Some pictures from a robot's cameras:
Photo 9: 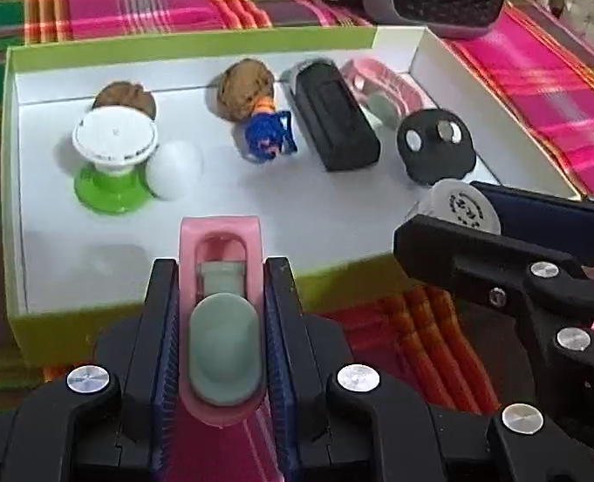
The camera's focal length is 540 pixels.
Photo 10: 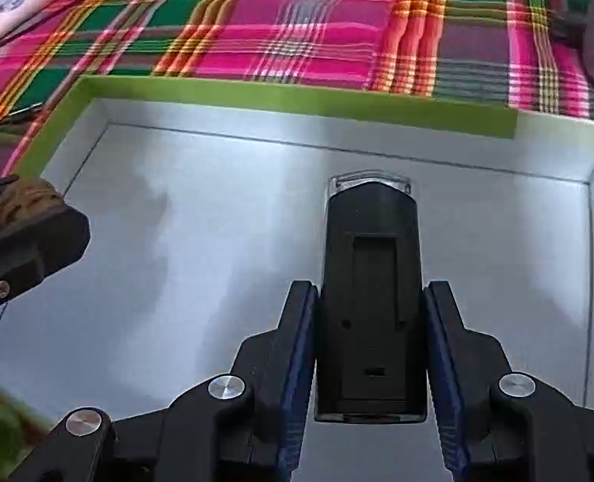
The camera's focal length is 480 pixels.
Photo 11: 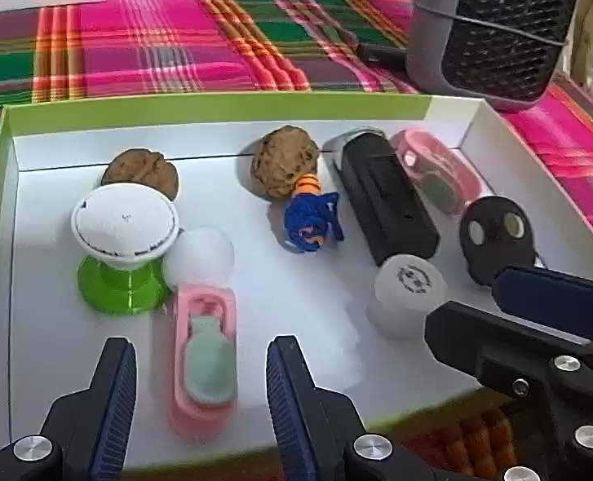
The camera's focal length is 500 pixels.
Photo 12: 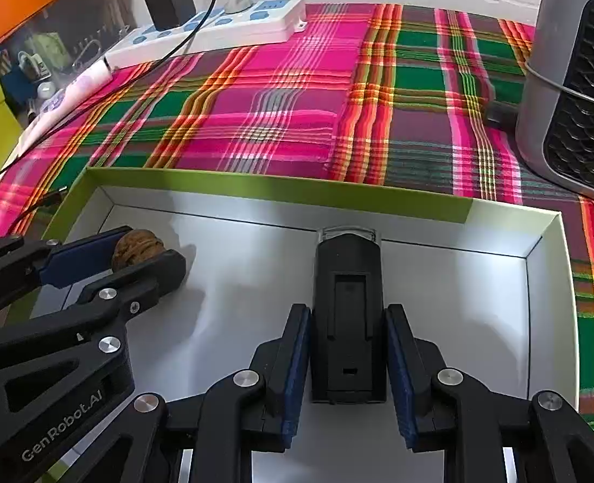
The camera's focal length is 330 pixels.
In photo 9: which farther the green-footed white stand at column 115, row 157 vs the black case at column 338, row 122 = The black case
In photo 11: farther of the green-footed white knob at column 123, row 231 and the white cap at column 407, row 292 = The white cap
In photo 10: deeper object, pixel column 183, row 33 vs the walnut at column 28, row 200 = Pixel column 183, row 33
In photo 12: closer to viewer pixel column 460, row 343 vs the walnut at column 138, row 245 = Pixel column 460, row 343
